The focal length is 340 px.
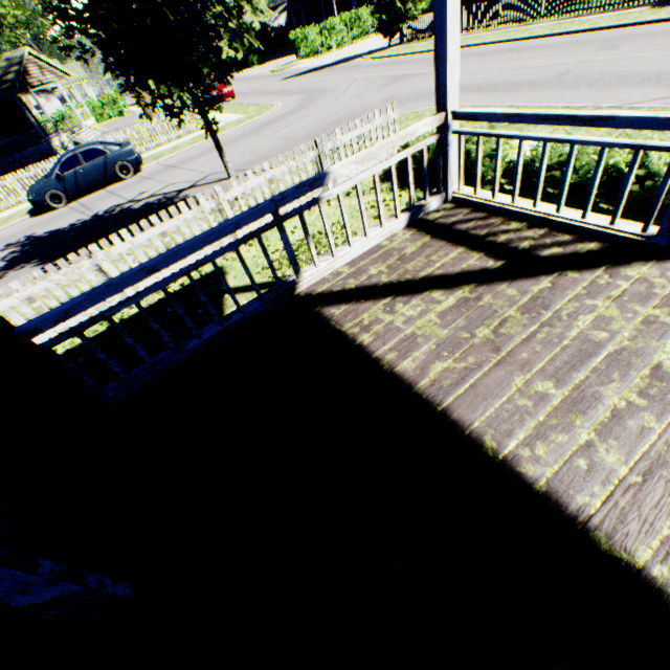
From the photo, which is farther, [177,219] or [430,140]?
[177,219]

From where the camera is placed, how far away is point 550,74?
11.0m

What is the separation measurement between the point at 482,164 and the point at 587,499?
6.23 m

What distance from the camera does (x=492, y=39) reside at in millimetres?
17344

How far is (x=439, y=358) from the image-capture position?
2816 mm

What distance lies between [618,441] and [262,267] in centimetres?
592

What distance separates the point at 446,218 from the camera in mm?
4359

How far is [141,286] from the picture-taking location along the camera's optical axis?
6785 millimetres

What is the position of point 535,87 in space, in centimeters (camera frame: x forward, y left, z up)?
(1046, -626, 773)

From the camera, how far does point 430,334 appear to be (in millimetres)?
3025

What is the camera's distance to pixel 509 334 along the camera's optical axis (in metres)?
2.82

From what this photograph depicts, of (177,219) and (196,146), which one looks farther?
(196,146)

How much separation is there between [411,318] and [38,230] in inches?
620

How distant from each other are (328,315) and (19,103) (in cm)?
3587

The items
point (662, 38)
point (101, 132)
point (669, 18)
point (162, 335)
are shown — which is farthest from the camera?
point (101, 132)

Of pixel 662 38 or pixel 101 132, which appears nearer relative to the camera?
pixel 662 38

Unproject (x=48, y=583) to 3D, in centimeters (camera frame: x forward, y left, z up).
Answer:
(158, 135, -117)

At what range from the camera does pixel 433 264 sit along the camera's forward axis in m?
3.74

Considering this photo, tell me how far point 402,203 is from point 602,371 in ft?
18.5

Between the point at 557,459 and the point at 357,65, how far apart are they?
28675 mm

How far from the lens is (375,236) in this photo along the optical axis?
4.26 meters

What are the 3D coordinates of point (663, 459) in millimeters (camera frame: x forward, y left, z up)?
(1935, -1895, -716)

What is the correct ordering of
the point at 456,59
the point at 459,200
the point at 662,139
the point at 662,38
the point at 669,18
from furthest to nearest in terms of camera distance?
1. the point at 669,18
2. the point at 662,38
3. the point at 662,139
4. the point at 459,200
5. the point at 456,59
